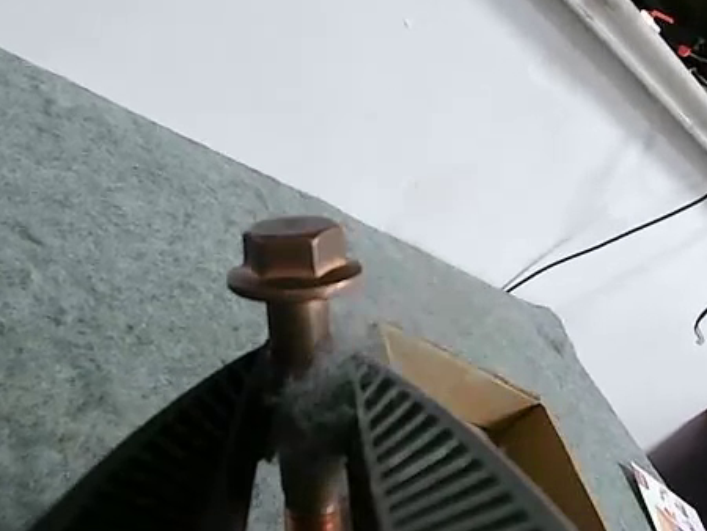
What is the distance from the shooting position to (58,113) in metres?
0.389

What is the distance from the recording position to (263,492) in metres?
0.291

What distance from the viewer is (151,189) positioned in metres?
0.398

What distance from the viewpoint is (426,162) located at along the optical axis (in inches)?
23.94

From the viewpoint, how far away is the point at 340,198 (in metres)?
0.600

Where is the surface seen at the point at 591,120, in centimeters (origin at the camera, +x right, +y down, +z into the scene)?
(21.4, -13.1, 64.9)

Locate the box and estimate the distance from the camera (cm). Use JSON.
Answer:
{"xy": [516, 428], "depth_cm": 47.3}

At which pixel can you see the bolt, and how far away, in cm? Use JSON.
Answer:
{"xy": [297, 311], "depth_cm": 11.2}

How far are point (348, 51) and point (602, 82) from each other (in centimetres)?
24.9

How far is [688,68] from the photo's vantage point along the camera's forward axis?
64.9 cm

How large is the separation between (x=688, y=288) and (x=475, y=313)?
43.0 centimetres

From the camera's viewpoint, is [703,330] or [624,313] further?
[703,330]

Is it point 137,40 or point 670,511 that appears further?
point 670,511

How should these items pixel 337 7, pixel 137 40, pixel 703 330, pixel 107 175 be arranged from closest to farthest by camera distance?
pixel 107 175 → pixel 137 40 → pixel 337 7 → pixel 703 330

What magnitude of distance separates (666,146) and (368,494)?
0.708 metres

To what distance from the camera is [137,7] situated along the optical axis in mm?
425

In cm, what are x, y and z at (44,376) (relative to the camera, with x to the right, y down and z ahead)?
(-11.5, 4.1, 25.9)

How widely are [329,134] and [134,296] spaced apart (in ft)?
0.871

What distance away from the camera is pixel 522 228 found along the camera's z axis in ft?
2.360
